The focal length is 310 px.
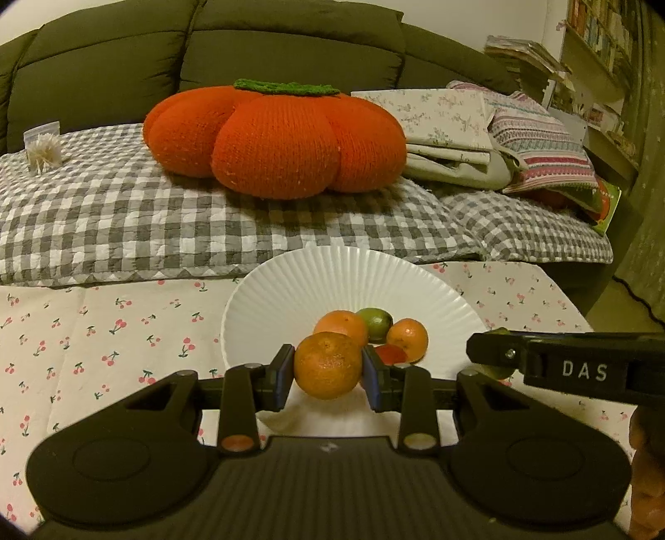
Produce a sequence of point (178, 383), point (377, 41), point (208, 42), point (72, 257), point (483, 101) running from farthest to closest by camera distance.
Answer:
point (377, 41) → point (208, 42) → point (483, 101) → point (72, 257) → point (178, 383)

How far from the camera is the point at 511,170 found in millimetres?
509

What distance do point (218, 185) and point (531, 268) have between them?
1.464 ft

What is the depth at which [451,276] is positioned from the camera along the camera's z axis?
345mm

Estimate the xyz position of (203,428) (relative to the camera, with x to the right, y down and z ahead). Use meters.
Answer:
(-0.082, 0.098, 0.175)

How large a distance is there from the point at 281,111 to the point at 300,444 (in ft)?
1.016

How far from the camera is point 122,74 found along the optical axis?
51.0cm

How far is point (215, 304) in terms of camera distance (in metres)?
0.265

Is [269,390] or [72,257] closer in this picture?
[269,390]

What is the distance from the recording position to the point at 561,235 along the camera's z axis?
19.35 inches

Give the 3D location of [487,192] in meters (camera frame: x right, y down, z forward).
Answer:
(0.306, -0.168, 0.526)

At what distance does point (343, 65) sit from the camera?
662 mm

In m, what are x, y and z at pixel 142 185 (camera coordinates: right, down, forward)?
(-0.210, -0.107, 0.294)

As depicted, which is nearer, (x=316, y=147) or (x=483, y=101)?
(x=316, y=147)

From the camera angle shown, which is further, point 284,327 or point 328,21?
point 328,21

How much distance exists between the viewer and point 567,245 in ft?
1.595

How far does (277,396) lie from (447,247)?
32.2 centimetres

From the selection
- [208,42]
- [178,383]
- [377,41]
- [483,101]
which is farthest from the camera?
[377,41]

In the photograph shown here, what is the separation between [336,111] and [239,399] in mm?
325

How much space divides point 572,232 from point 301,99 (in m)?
0.610

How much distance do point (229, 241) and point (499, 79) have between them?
1090mm

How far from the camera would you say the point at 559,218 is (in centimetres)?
54.7

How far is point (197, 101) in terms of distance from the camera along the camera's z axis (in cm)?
27.9
